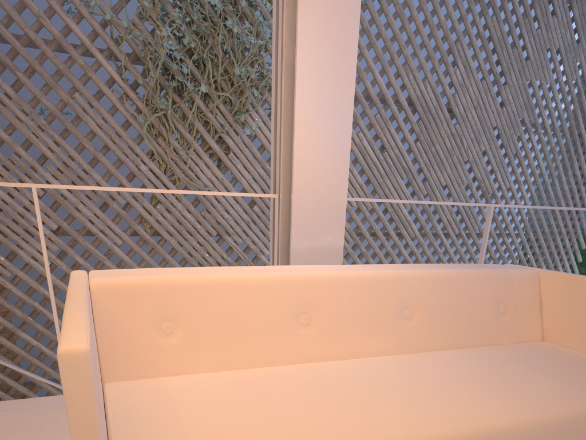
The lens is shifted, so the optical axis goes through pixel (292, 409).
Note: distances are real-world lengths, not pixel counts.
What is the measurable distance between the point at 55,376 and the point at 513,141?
11.4 ft

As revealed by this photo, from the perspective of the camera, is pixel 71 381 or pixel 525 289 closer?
pixel 71 381

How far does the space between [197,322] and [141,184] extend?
3.41 m

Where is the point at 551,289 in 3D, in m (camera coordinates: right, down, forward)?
(0.56, -0.26, 1.03)

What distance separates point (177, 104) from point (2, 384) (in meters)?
1.67

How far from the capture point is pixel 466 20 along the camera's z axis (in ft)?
9.46

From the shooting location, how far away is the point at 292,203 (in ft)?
3.77

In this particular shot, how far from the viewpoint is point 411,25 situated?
3920 mm

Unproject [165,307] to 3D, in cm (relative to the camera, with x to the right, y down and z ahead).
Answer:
(-20, -16, 75)

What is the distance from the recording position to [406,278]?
3.01ft

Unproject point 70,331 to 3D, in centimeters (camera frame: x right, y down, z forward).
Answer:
(-20, -7, 43)

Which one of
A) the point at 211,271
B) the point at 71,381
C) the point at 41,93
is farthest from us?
the point at 41,93

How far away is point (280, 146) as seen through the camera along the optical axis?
3.87 ft

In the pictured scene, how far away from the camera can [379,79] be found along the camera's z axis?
2.76 meters

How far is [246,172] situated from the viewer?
102 inches

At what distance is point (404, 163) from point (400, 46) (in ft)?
2.01

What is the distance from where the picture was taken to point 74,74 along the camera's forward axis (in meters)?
3.22

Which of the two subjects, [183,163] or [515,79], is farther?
[515,79]

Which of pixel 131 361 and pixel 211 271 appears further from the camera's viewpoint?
pixel 211 271

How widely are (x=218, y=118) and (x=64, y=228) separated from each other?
3.03ft

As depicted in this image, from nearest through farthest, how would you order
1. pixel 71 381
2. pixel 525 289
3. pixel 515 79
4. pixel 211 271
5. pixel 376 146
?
pixel 71 381
pixel 211 271
pixel 525 289
pixel 376 146
pixel 515 79

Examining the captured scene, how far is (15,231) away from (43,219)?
0.14 meters

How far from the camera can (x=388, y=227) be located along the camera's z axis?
3158 mm
